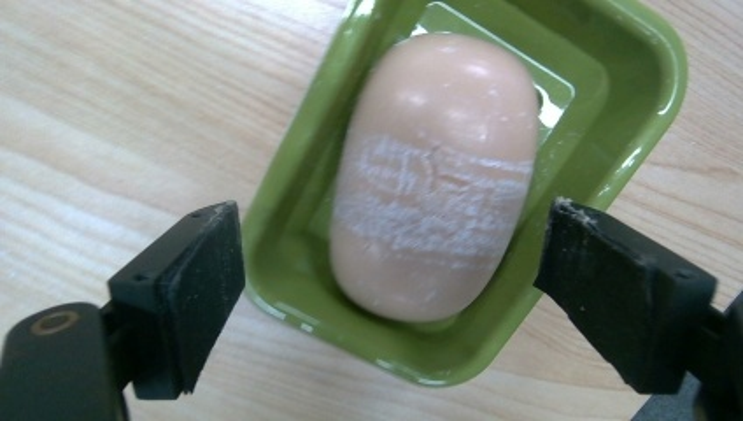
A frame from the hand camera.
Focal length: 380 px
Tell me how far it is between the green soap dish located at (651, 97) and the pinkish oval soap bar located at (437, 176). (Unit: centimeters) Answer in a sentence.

The 3D distance between the green soap dish located at (651, 97) and the pinkish oval soap bar located at (437, 176) comes to 6.4 cm.

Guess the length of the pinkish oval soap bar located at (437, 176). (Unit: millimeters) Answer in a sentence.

The physical length of the pinkish oval soap bar located at (437, 176) comes to roughly 87 mm.

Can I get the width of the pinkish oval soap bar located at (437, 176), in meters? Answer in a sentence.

The breadth of the pinkish oval soap bar located at (437, 176) is about 0.055 m.

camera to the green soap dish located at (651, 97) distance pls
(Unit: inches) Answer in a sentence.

The green soap dish located at (651, 97) appears at a camera distance of 4.2 in.

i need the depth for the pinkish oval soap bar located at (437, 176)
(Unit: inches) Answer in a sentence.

In this image, the depth of the pinkish oval soap bar located at (437, 176) is roughly 4.2 in.

